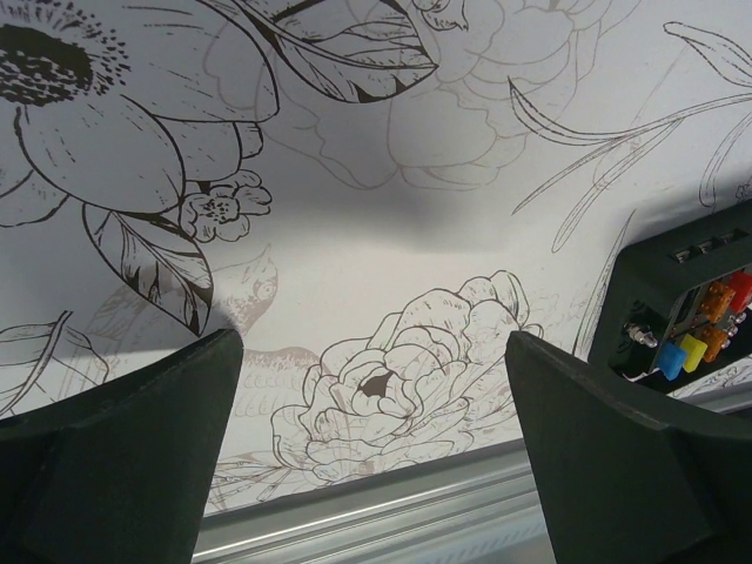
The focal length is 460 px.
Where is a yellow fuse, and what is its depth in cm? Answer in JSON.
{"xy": [693, 346], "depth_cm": 22.0}
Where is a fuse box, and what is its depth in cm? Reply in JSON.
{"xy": [675, 326], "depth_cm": 21.0}
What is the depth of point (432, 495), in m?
0.285
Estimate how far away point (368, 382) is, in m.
0.194
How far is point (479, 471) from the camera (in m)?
0.296
